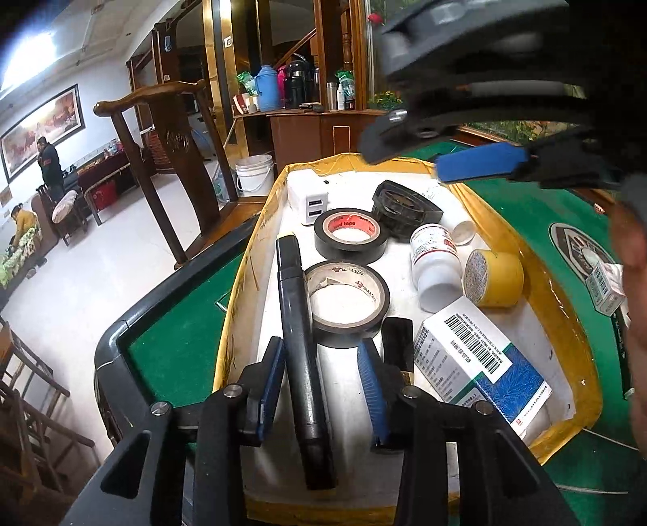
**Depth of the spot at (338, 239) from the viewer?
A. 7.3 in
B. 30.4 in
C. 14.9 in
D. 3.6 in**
A. 7.3 in

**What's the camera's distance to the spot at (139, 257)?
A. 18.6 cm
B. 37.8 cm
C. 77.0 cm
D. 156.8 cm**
D. 156.8 cm

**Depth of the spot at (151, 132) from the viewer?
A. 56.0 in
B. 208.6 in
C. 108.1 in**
C. 108.1 in

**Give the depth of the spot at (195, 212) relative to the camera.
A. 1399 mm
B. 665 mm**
B. 665 mm

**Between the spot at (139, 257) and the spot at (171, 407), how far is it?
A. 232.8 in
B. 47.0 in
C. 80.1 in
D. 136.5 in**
C. 80.1 in

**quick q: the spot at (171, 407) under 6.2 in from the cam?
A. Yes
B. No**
A. Yes

